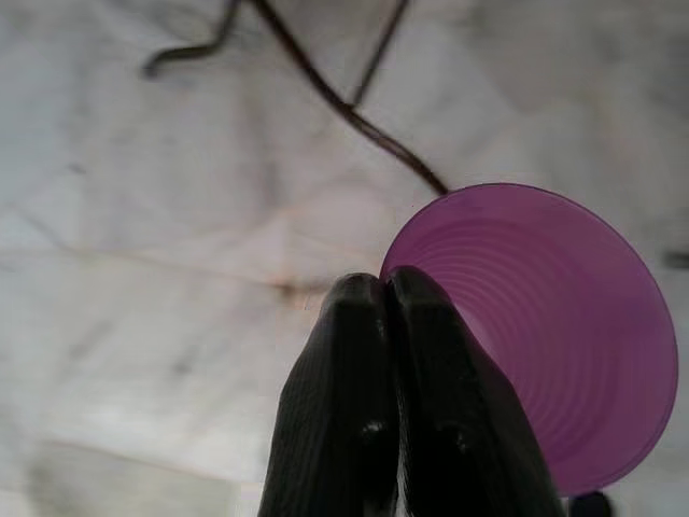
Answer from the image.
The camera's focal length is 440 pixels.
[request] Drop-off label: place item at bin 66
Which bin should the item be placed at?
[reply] Bin 66
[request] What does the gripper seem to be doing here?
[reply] It seems to be reaching for or gripping the rim of a purple cup.
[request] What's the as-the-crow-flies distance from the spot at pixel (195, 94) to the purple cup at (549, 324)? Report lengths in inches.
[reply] About 34.2 inches.
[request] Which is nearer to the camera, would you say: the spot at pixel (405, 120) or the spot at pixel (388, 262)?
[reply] The spot at pixel (388, 262).
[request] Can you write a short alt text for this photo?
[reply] Black gripper fingers at the rim of a purple plastic cup above a pale marbled floor.
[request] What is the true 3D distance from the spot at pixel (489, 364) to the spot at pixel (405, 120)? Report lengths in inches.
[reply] About 31.4 inches.
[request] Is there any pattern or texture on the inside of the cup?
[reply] Yes, the inside of the cup has a series of curved, ring-like ridges.
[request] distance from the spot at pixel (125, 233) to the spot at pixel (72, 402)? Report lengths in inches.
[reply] About 12.9 inches.
